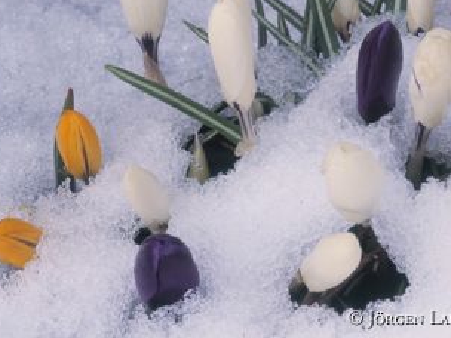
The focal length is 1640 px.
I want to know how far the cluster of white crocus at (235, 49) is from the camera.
It's roughly 549 millimeters from the lens.
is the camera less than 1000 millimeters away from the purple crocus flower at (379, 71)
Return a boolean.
true
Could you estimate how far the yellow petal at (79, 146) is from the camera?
590 millimeters, roughly.
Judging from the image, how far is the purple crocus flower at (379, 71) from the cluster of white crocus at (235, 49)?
Close to 51 millimeters.
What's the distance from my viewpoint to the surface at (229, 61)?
Somewhere near 555 millimeters.
